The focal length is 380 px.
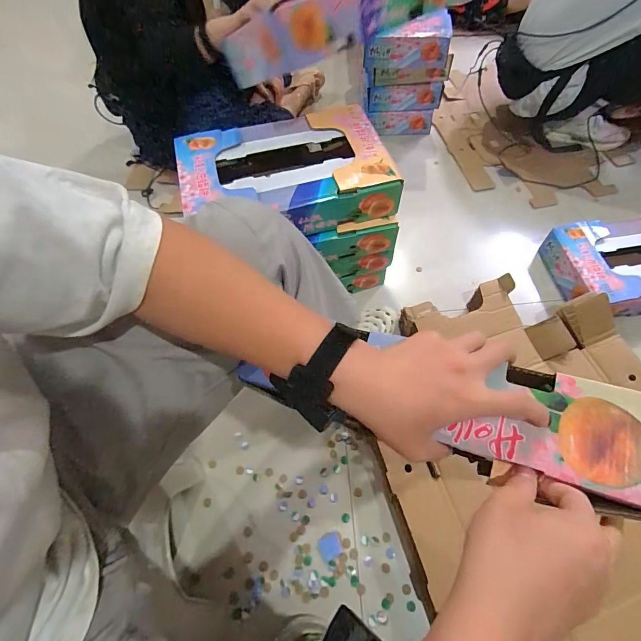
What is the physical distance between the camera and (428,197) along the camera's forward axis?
1207mm

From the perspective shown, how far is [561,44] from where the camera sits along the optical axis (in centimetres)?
103.3

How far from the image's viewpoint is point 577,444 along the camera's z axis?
312 mm

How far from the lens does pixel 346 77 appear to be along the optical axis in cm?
153.9

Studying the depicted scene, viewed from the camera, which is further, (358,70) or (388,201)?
(358,70)

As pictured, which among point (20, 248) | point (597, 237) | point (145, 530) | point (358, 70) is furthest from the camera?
point (358, 70)

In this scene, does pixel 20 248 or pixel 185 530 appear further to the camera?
pixel 185 530

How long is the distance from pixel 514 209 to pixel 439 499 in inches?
36.59

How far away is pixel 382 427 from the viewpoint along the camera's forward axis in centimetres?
31.4

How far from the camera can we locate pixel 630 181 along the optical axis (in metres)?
1.259

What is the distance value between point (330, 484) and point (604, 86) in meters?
1.508

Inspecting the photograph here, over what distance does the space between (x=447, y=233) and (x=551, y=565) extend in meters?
1.036

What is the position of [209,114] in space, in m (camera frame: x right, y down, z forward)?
(-0.376, -0.716, 1.249)

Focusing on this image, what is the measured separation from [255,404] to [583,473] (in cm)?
69.2

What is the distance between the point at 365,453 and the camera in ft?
2.773

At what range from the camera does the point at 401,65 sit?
1.106 metres

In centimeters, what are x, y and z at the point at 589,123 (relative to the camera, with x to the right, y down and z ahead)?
(100.8, -73.9, 125.7)

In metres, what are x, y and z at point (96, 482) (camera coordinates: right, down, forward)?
(-0.238, 0.168, 0.445)

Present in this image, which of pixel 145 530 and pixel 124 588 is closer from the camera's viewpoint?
pixel 124 588

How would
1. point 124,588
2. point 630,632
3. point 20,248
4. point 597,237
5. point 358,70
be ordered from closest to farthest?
point 20,248, point 124,588, point 630,632, point 597,237, point 358,70

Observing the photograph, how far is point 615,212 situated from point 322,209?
106.0cm

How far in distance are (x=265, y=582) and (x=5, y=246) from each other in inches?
29.38

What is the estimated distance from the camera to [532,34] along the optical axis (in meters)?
1.070
